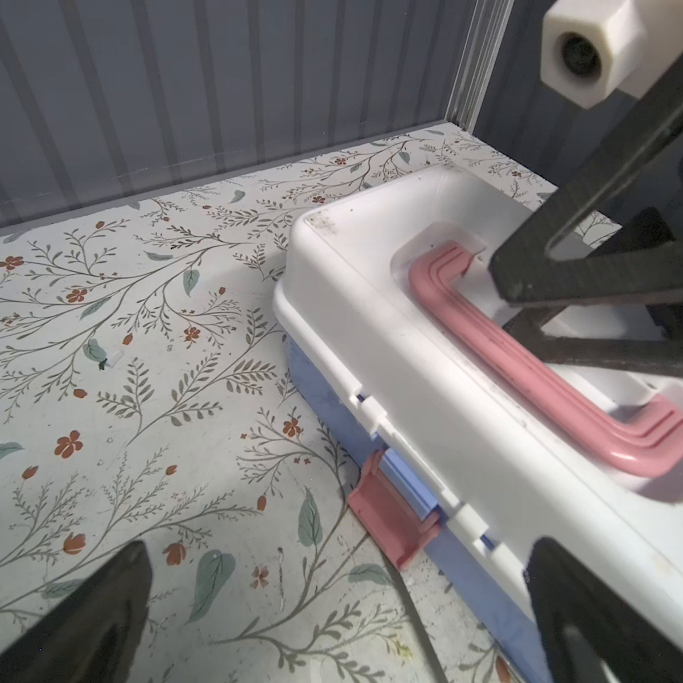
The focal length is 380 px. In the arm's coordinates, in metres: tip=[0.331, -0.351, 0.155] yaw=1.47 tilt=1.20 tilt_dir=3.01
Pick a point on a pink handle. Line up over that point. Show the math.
Pink handle: at (647, 444)
Going straight down, the gripper lands at: (313, 641)
Error right in the picture ≈ 0.114 m
Error up in the picture ≈ 0.042 m
Picture right, in the arm's axes = (cos(yaw), sin(yaw)) = (cos(1.47), sin(1.47)) = (0.101, 0.995)
Picture up, in the arm's axes = (-sin(yaw), cos(yaw)) = (-0.995, 0.101)
Move = error right * picture right + error up * picture up = 0.114 * (0.101, 0.995) + 0.042 * (-0.995, 0.101) = (-0.030, 0.118) m
Target = tip + move = (0.331, -0.351) + (-0.030, 0.118) = (0.301, -0.233) m
Distance to move = sqrt((-0.030)^2 + 0.118^2) = 0.122 m
Lined up before the move (within 0.02 m)? 0.122 >= 0.02, so no
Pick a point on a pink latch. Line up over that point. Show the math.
Pink latch: at (393, 525)
Going straight down, the gripper lands at: (313, 641)
Error right in the picture ≈ 0.039 m
Error up in the picture ≈ 0.044 m
Picture right, in the arm's axes = (cos(yaw), sin(yaw)) = (cos(1.47), sin(1.47)) = (0.101, 0.995)
Picture up, in the arm's axes = (-sin(yaw), cos(yaw)) = (-0.995, 0.101)
Move = error right * picture right + error up * picture up = 0.039 * (0.101, 0.995) + 0.044 * (-0.995, 0.101) = (-0.040, 0.043) m
Target = tip + move = (0.331, -0.351) + (-0.040, 0.043) = (0.291, -0.308) m
Distance to move = sqrt((-0.040)^2 + 0.043^2) = 0.059 m
Lined up before the move (within 0.02 m)? 0.059 >= 0.02, so no
